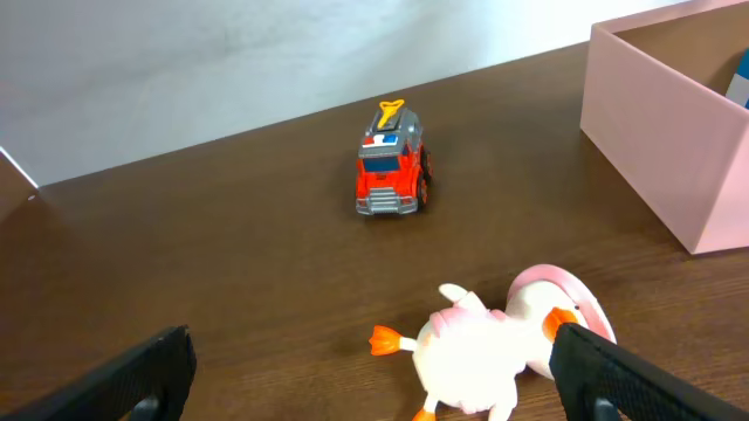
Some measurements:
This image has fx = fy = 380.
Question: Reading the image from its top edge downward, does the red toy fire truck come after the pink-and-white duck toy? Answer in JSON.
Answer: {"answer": "no"}

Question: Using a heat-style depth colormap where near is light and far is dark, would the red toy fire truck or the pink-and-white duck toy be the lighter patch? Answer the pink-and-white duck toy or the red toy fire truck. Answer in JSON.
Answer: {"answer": "the pink-and-white duck toy"}

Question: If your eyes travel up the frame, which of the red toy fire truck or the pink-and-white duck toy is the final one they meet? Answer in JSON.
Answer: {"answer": "the red toy fire truck"}

